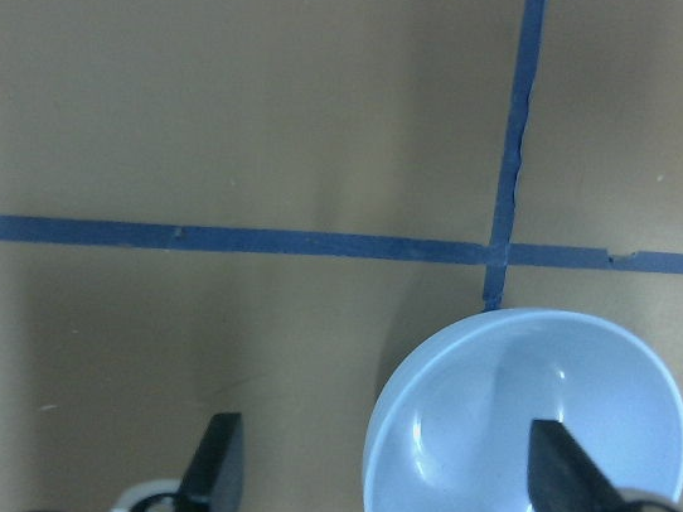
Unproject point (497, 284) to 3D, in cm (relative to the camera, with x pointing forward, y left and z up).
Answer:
(31.0, -8.2, -1.5)

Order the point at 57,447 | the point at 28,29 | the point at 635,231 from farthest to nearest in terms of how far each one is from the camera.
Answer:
the point at 635,231, the point at 57,447, the point at 28,29

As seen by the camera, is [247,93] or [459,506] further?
[459,506]

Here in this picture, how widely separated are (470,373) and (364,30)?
17.4cm

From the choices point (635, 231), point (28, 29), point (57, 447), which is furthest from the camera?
point (635, 231)

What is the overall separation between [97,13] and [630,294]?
304 mm

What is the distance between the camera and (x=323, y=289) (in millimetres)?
294

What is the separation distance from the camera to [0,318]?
27.2 cm

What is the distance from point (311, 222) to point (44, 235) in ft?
0.409

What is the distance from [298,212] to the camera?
285 mm

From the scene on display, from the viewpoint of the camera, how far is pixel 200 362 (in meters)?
0.291

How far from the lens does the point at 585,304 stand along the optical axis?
32.3cm

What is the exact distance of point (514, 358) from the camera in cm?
29.7

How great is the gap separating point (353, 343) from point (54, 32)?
0.660 feet

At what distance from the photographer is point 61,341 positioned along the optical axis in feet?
0.911

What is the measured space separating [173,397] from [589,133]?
25.1 centimetres

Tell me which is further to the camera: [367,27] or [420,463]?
[420,463]

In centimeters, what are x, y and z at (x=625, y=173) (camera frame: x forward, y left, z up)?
(31.1, -14.9, 4.3)

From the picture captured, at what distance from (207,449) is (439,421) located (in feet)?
0.602

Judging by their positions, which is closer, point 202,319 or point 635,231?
point 202,319

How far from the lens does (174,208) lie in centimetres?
27.5

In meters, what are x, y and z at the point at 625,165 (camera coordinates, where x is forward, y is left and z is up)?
(0.310, -0.149, 0.047)

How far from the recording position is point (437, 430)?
0.973ft
